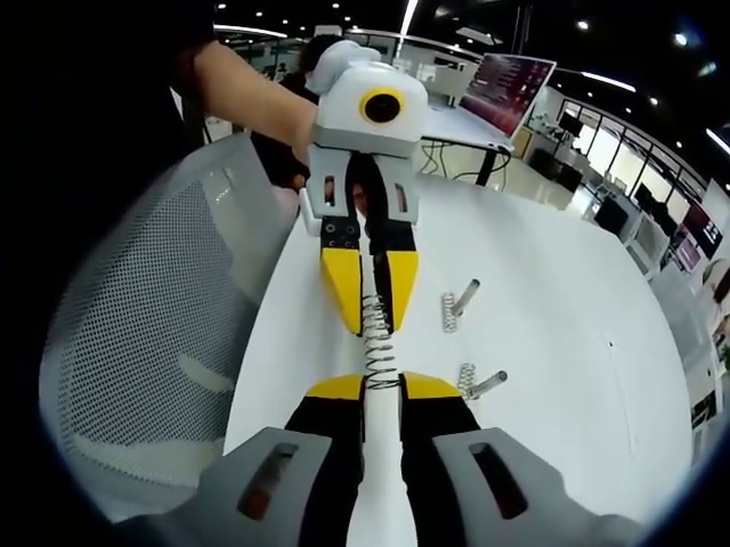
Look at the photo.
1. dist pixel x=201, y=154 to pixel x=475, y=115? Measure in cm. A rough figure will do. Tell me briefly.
64 cm
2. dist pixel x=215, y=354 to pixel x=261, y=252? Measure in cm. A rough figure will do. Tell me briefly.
15 cm
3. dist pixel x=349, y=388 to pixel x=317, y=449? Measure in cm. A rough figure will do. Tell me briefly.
4 cm
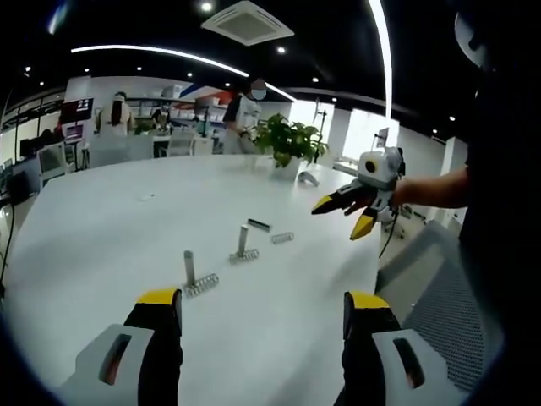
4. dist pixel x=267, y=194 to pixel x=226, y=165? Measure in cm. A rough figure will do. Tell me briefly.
48 cm
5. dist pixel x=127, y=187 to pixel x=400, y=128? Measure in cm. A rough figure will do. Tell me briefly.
559 cm
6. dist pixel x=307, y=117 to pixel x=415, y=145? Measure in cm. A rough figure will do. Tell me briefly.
338 cm
